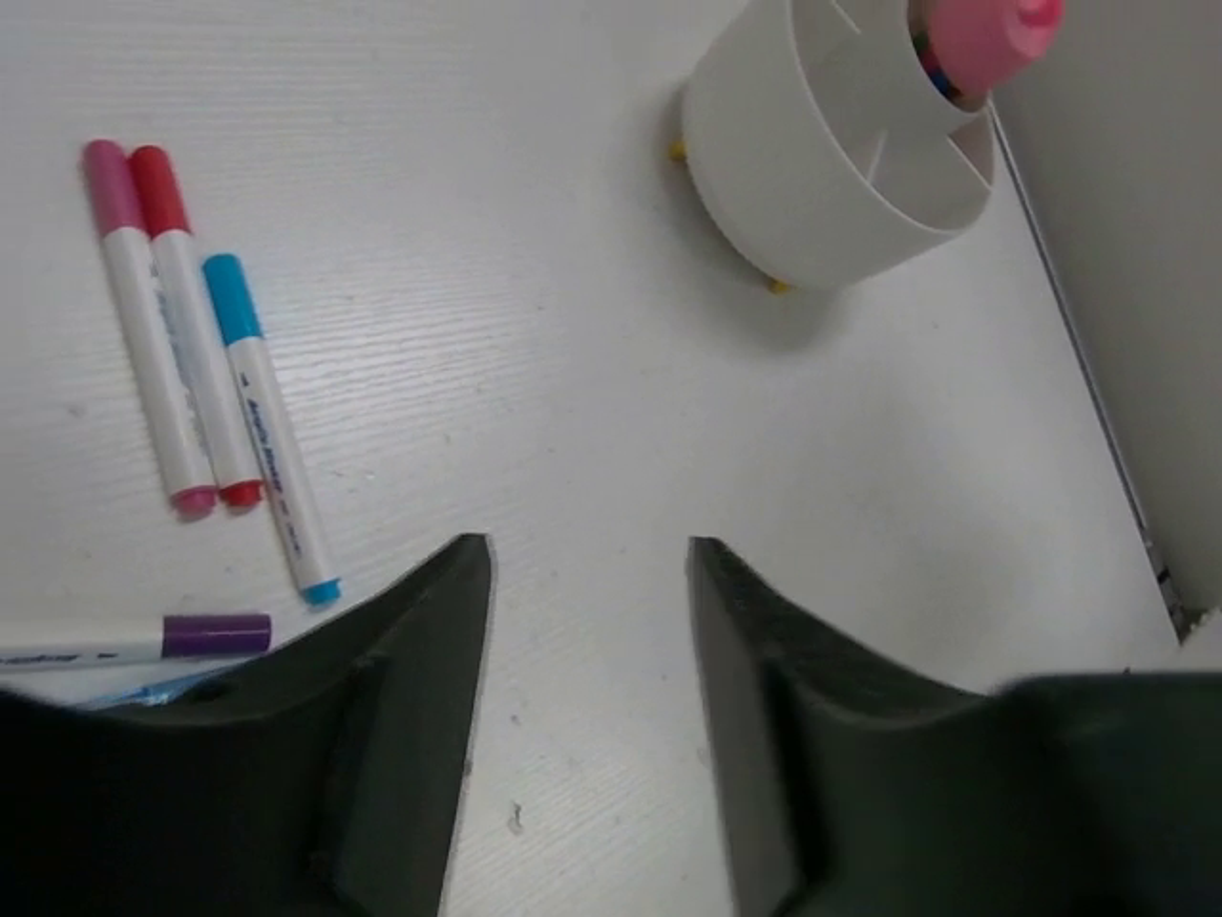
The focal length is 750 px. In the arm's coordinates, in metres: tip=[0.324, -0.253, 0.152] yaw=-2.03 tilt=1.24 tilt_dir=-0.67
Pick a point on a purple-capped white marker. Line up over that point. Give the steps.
Purple-capped white marker: at (83, 644)
Going straight down, the gripper lands at: (387, 612)
Offset right in the image ≈ -0.087 m
Offset up in the image ≈ -0.015 m
Image right, in the arm's axes = (cos(yaw), sin(yaw)) = (cos(-2.03), sin(-2.03)) = (-0.443, -0.896)
Image up, in the arm's axes = (-sin(yaw), cos(yaw)) = (0.896, -0.443)
Move = offset right × image right + offset up × image up = -0.087 × (-0.443, -0.896) + (-0.015) × (0.896, -0.443) = (0.025, 0.085) m
Goal = tip + move = (0.324, -0.253) + (0.025, 0.085) = (0.349, -0.168) m
Length of the move = √(0.025² + 0.085²) = 0.089 m
Lined up before moving (within 0.02 m)? 0.089 ≥ 0.02, so no
